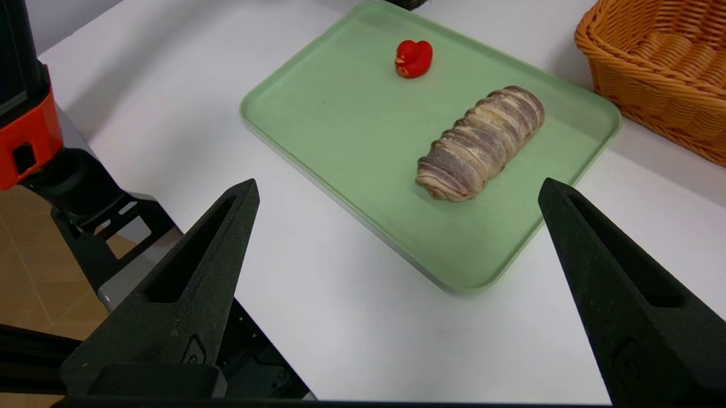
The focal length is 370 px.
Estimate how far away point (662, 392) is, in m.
0.064
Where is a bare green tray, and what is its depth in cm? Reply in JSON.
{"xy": [354, 119], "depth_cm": 44.4}
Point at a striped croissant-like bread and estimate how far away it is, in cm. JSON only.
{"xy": [477, 146], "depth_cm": 34.8}
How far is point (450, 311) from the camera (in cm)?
32.7
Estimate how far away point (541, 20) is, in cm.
47.3
